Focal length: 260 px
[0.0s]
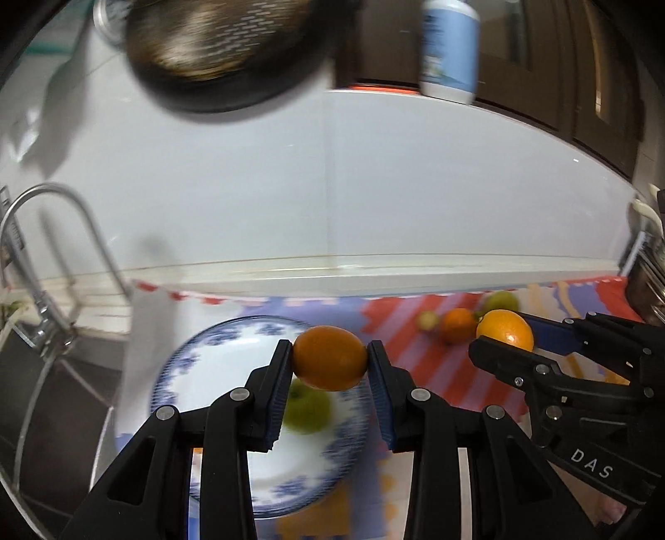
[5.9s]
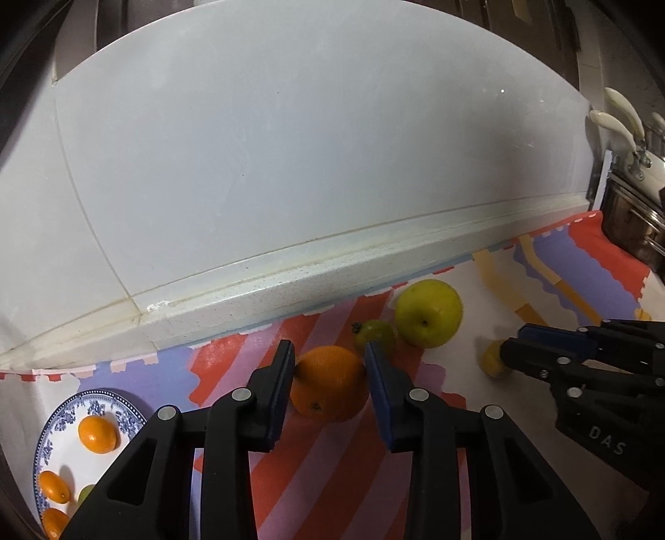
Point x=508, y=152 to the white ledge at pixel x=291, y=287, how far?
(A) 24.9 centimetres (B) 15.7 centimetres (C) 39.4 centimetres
A
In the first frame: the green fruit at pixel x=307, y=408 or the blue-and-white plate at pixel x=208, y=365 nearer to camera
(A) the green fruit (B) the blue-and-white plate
A
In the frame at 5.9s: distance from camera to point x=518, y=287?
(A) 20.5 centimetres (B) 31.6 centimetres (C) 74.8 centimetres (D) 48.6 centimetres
A
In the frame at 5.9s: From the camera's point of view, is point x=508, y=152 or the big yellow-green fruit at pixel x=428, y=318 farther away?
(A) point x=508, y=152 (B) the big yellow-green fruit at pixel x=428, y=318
A
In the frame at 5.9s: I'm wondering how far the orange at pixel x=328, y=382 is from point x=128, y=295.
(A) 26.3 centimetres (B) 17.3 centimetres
B
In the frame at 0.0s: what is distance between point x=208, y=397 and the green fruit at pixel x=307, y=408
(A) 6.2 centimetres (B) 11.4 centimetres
B
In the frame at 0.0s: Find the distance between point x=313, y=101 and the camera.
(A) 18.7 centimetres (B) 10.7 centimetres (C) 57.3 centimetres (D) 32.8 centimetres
A
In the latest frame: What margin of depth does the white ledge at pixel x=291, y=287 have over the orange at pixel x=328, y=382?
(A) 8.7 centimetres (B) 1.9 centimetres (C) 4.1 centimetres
A
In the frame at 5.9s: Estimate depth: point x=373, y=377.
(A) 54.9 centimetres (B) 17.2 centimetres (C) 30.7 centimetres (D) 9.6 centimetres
D
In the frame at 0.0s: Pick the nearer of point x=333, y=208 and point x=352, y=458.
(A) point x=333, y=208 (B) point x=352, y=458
B
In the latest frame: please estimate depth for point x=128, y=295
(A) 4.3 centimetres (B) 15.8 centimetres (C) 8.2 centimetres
B
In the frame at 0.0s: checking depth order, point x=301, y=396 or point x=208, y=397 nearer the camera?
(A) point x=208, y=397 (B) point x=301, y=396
B
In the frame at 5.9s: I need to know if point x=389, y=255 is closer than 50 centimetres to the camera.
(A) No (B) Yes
B
